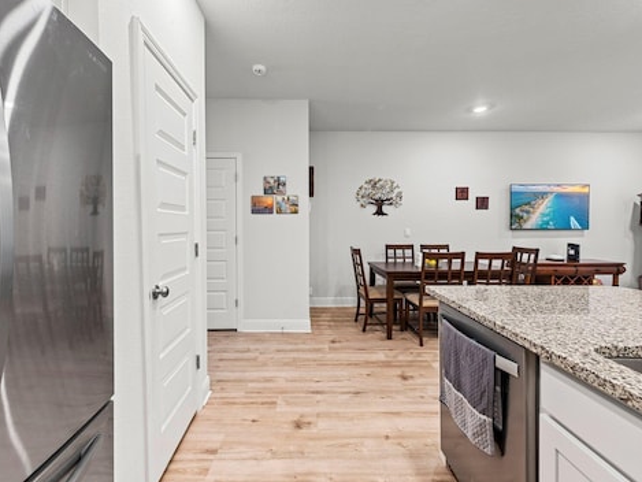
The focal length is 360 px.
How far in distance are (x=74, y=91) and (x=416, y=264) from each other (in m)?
4.51

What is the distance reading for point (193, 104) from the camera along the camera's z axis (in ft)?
7.24

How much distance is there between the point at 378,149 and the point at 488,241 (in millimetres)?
2200

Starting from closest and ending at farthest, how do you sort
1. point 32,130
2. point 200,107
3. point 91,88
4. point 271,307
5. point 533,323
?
point 32,130
point 91,88
point 533,323
point 200,107
point 271,307

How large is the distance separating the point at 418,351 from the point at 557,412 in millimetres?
2616

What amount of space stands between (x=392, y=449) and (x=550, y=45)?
3.18 metres

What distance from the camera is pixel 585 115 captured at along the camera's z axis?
4.77 m

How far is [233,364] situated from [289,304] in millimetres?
1133

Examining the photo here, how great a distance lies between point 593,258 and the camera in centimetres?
560

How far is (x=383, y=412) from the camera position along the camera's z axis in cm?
241

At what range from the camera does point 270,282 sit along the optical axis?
4.17 metres

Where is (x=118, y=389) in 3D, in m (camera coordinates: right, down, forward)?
(-0.73, 0.53, 1.31)

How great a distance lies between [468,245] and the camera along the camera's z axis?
5.61m

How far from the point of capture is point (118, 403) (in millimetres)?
1310

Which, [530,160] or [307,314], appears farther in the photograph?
[530,160]

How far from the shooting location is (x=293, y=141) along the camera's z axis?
4054 mm

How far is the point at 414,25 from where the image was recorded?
251 cm

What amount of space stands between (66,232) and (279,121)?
11.5ft

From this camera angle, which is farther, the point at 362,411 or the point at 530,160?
the point at 530,160

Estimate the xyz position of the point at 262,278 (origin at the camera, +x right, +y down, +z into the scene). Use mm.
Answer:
(-680, 425, 4164)

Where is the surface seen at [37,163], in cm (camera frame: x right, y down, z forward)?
(-55, -15, 69)

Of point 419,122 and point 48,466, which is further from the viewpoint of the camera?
point 419,122

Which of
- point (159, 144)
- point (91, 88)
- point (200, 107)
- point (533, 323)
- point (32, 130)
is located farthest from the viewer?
point (200, 107)
